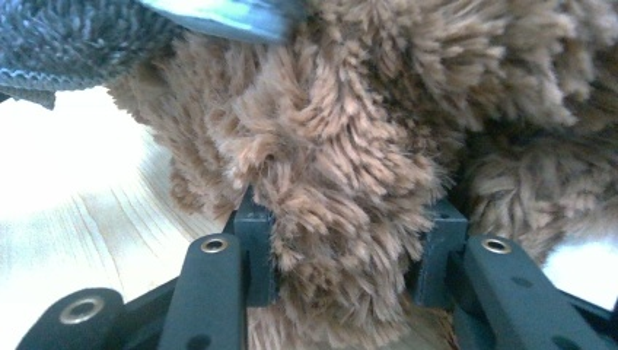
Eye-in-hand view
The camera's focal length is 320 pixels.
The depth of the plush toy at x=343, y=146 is 0.072 meters.
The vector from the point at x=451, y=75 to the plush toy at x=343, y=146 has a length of 0.027 meters.
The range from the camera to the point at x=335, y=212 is 0.073 meters.
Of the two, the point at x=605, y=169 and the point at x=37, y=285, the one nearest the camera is the point at x=605, y=169.
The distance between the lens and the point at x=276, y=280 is 0.080 meters.
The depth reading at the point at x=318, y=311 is 0.083 meters.
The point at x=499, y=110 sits 0.072 meters from the camera.
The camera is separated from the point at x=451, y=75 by 0.067 meters.
